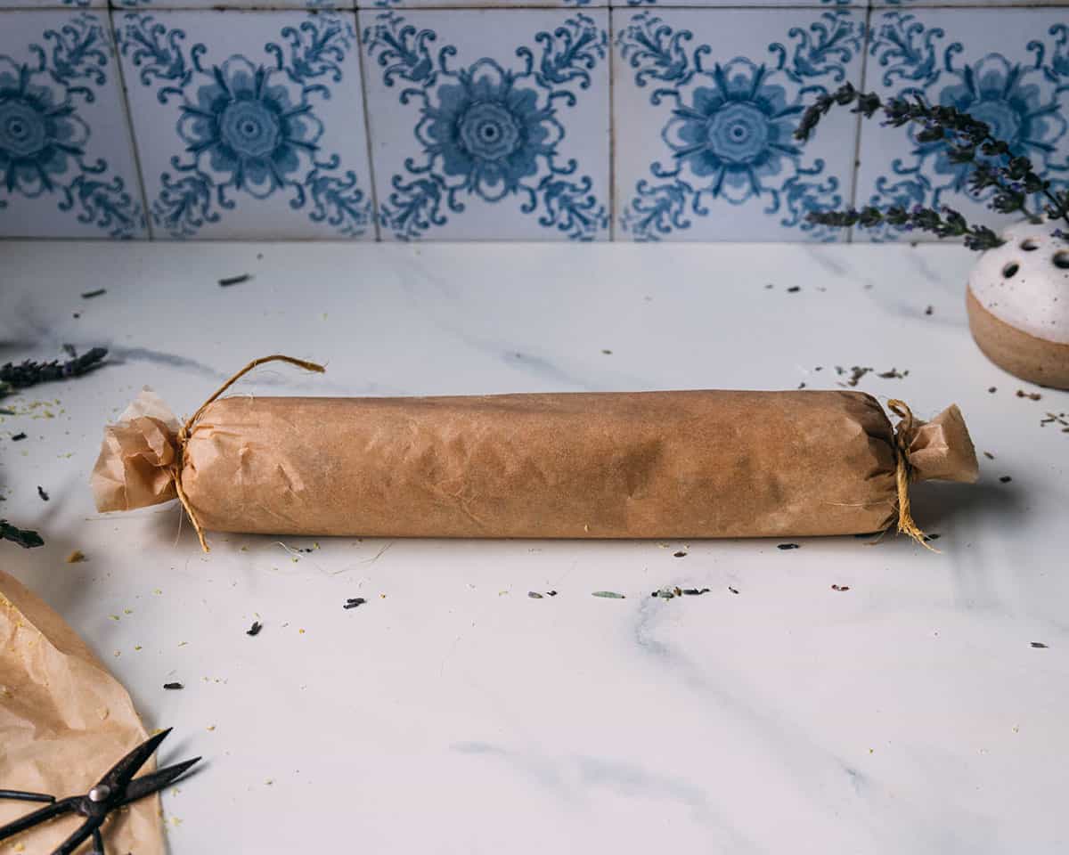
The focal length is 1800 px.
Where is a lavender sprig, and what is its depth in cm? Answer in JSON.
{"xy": [912, 223], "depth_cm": 68.8}
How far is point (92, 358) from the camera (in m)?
0.72
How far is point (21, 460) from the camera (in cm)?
66.5
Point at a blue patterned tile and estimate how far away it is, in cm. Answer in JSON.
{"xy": [248, 123], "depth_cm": 80.0}
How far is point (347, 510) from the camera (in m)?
0.60
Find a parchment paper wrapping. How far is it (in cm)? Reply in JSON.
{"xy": [536, 461], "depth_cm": 59.9}
